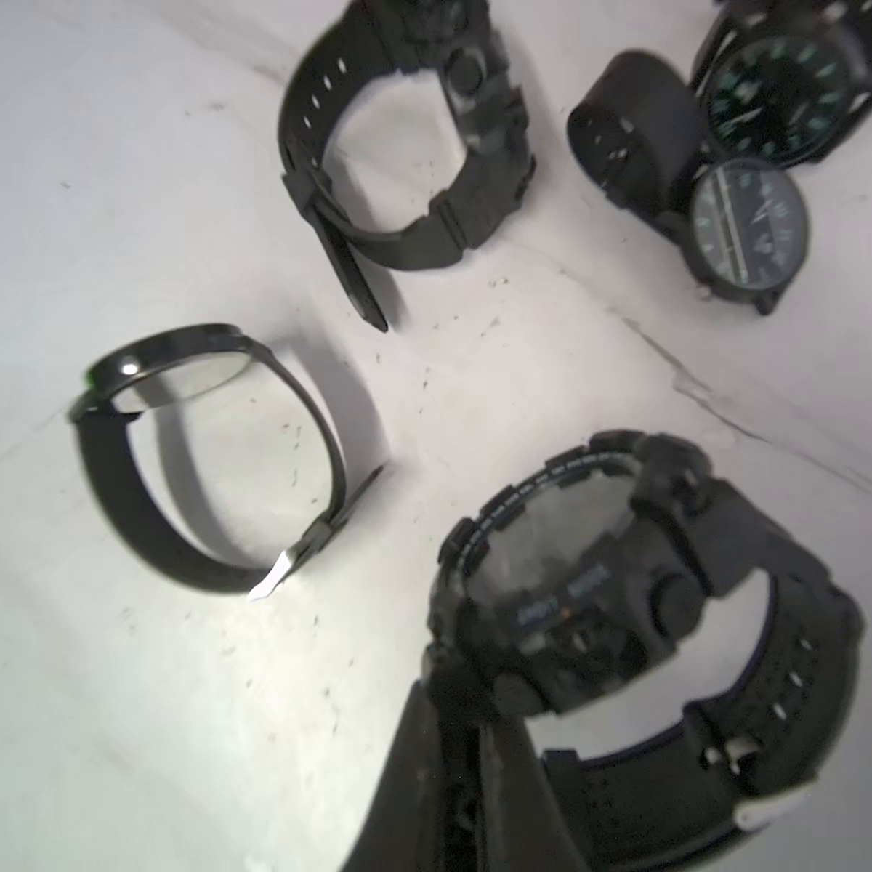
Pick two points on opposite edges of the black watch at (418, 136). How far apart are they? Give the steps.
Physical size ~ 6.5 cm
Edge pixels: (297, 207), (510, 83)
Size in the image = sqrt((510 - 297)**2 + (207 - 83)**2) = 246 px
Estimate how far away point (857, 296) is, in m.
0.156
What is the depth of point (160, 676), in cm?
14.0
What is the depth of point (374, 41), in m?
0.155
